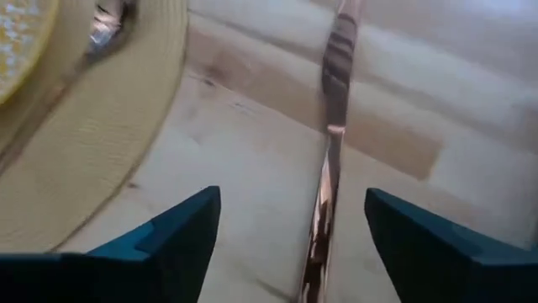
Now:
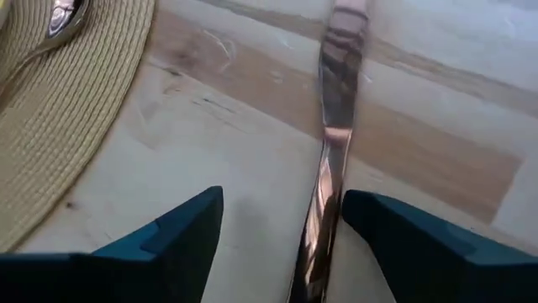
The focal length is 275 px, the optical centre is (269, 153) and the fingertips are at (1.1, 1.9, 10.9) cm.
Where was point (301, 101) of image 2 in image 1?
[307, 106]
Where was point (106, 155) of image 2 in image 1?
[159, 147]
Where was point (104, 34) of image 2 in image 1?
[147, 46]
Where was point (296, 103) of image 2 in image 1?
[304, 108]
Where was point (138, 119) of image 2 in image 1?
[183, 119]
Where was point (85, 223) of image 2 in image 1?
[146, 199]
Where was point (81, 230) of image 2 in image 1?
[145, 204]
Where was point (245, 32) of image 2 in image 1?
[264, 54]
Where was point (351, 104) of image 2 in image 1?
[343, 107]
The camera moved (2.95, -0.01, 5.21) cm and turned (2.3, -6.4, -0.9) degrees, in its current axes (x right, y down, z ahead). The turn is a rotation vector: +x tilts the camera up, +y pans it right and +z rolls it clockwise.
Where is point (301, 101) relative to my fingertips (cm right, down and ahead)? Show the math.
Same point in image 1: (307, 106)
Lens distortion: small
Corrected for the turn = (307, 106) rotated by (-2.3, 6.4, 0.9) degrees = (339, 117)
Disparity in x = 339 − 301 = 38 px
Pixels from centre = 339 − 269 = 70 px
Depth = (focal length × move right − pixels from centre × move ahead) / disparity = (275 × 2.95 − 70 × 5.21) / 38 = (811.25 − 364.7) / 38 = 446.55 / 38 = 11.8 cm
Right of the camera = (x − centre x) × depth / focal length = (301 − 269) × 11.8 / 275 = 1.4 cm
Down from the camera = (y − centre y) × depth / focal length = (101 − 153) × 11.8 / 275 = -2.2 cm
Offset = (right, down, depth) − fingertips = (1.4, -2.2, 11.8) − (1.1, 1.9, 10.9) = (0.3, -4.1, 0.9) cm
If I closed now, would that point be between the fingertips? no
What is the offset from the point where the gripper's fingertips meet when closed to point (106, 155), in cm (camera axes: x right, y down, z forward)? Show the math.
Same point in image 1: (159, 147)
Lens distortion: small
Corrected for the turn = (159, 147) rotated by (-2.3, 6.4, 0.9) degrees = (193, 157)
Disparity in x = 193 − 106 = 87 px
Pixels from centre = 193 − 269 = -76 px
Depth = (focal length × move right − pixels from centre × move ahead) / disparity = (275 × 2.95 − (-76) × 5.21) / 87 = (811.25 − (-395.96)) / 87 = 1207.21 / 87 = 13.9 cm
Right of the camera = (x − centre x) × depth / focal length = (106 − 269) × 13.9 / 275 = -8.2 cm
Down from the camera = (y − centre y) × depth / focal length = (155 − 153) × 13.9 / 275 = 0.1 cm
Offset = (right, down, depth) − fingertips = (-8.2, 0.1, 13.9) − (1.1, 1.9, 10.9) = (-9.3, -1.8, 3.0) cm
If I closed now, would that point be between the fingertips? no
